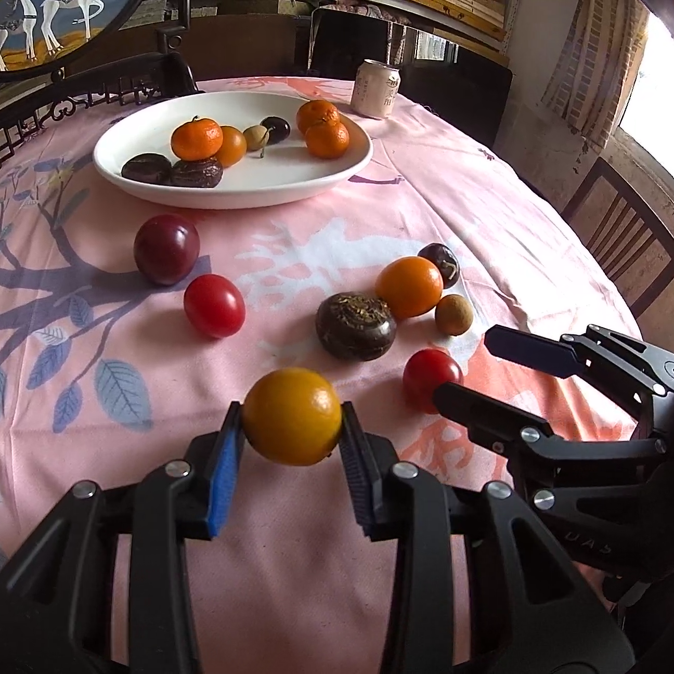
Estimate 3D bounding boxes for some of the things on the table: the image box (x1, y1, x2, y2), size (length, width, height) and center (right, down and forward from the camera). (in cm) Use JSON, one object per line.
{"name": "red cherry tomato", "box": [184, 274, 245, 338], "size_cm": [2.9, 2.4, 2.5], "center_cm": [-5.9, -1.2, 14.9]}

